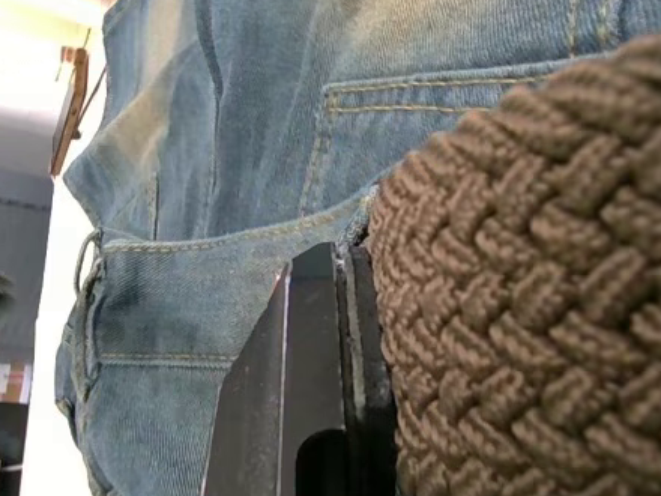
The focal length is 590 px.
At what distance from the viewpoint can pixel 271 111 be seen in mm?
202

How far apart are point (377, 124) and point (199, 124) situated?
5.03 inches

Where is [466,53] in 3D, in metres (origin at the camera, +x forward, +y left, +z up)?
(0.123, -0.028, 0.041)

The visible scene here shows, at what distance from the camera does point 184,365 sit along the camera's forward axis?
177 millimetres

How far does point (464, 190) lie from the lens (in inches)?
2.37

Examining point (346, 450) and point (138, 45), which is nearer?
point (346, 450)

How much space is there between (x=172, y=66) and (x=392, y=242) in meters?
0.25

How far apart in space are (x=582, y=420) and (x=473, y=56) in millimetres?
87

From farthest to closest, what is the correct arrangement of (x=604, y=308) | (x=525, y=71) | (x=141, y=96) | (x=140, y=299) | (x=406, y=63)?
(x=141, y=96) → (x=140, y=299) → (x=406, y=63) → (x=525, y=71) → (x=604, y=308)

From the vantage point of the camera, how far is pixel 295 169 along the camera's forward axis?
17.8 centimetres

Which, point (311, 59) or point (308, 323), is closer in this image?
point (308, 323)

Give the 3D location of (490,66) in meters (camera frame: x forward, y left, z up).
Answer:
(0.115, -0.031, 0.035)

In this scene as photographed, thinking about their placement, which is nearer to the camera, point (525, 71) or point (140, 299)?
point (525, 71)

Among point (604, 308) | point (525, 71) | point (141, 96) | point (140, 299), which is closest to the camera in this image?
point (604, 308)

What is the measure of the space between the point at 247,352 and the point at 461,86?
74mm

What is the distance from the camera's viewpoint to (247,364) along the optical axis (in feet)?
0.23

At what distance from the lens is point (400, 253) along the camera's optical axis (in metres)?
0.07

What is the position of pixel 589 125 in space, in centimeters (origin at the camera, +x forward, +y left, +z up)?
(5.6, -2.5, 1.2)

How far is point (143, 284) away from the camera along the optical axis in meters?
0.21

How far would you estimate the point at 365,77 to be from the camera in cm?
15.6

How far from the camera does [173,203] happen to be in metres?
0.26
